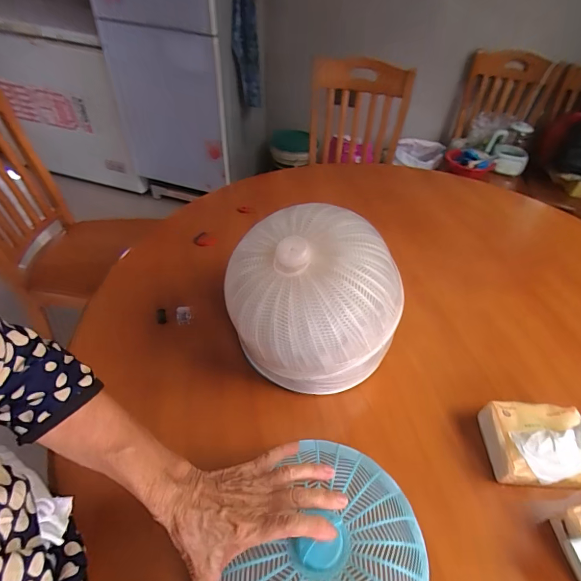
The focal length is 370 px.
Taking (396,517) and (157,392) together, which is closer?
(396,517)

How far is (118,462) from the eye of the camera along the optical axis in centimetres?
32.9

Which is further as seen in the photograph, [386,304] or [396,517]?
[386,304]

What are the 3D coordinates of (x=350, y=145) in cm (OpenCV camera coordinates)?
(31.9, -76.0, 193.8)

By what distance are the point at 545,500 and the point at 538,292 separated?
16.26 inches

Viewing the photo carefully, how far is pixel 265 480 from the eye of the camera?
1.170ft

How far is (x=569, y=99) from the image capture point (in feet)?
5.870

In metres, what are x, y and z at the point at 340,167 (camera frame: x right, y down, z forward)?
(0.150, -0.361, 1.086)

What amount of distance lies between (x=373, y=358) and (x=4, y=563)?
400 mm

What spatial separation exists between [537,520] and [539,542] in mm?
26

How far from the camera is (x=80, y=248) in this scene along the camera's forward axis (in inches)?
51.32

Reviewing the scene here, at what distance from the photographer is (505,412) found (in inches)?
18.86

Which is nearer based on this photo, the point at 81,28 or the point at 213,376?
the point at 213,376

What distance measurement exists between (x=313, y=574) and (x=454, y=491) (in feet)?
0.768

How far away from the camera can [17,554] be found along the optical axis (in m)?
0.265

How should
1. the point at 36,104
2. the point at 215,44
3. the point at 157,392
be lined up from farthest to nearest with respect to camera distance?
the point at 36,104 > the point at 215,44 > the point at 157,392

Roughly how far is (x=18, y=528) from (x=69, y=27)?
224.7 centimetres

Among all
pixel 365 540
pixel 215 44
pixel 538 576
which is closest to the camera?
pixel 365 540

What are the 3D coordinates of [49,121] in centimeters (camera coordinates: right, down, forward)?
(-133.0, -93.6, 217.7)

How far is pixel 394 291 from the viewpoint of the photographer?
0.473 m

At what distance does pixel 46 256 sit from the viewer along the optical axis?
1.351 m

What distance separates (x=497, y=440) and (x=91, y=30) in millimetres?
2225

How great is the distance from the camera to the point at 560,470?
1.397ft
